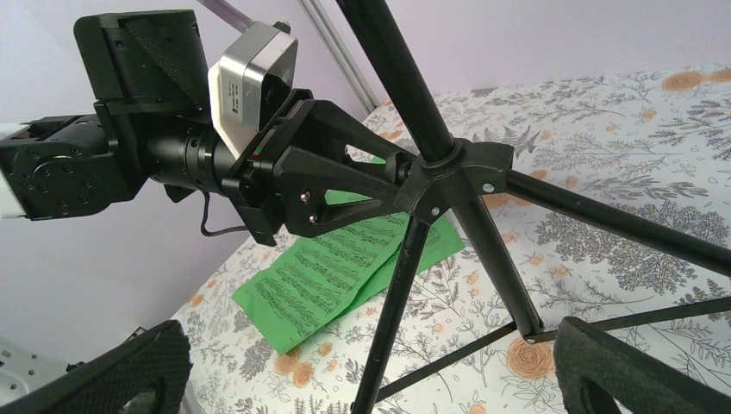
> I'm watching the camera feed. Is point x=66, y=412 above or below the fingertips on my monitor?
Below
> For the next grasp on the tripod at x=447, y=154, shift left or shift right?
Right
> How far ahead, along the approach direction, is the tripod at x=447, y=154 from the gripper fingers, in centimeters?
Approximately 12.4 centimeters
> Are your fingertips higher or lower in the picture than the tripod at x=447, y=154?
Lower
